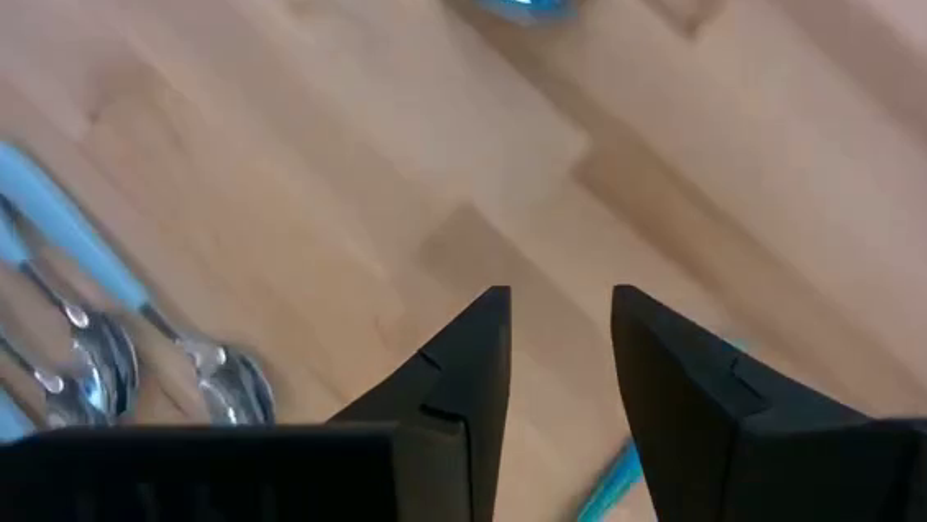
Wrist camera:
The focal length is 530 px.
**Question:** Move the end effector until it points at the silver spoon at (71, 396) — how far in each direction, sideways and vertical, in centimetres? Tell me briefly.
**Answer:** The offset is 19.3 centimetres left and 8.3 centimetres down.

**Question:** In gripper-forward terms, how far away is the silver spoon at (71, 396) from the tips, in centimetres? Tell me briefly.
**Answer:** 7.9 centimetres in the pointing direction.

**Question:** what sideways move puts the gripper in line with the teal handle at (30, 191), in centimetres? Tell me briefly.
**Answer:** Just about 20.1 centimetres left.

